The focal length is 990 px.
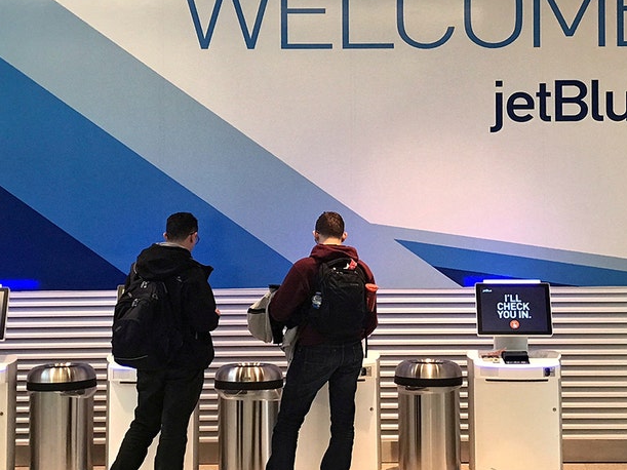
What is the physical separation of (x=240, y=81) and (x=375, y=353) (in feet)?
6.61

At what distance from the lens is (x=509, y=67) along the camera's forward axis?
6.55 meters

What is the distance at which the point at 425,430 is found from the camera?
19.9 feet

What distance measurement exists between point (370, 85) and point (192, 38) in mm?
1233

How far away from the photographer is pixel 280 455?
537cm

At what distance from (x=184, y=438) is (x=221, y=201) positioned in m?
1.86

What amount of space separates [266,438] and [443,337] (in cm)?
139

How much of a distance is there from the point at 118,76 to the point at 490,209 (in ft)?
8.62

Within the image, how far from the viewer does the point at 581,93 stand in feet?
21.4

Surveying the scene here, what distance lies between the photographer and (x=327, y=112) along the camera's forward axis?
661 cm

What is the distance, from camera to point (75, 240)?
6.67 m

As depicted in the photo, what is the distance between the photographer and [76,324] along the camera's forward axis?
21.8ft

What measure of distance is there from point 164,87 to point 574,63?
2736mm

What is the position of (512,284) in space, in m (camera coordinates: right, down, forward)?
(1.24, 0.31, 6.13)

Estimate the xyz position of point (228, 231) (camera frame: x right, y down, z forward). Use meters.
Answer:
(-0.56, -0.02, 6.61)

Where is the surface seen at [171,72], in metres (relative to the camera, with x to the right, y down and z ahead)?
(-0.94, -1.08, 6.65)

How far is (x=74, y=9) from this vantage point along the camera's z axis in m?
6.69

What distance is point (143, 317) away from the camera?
507cm
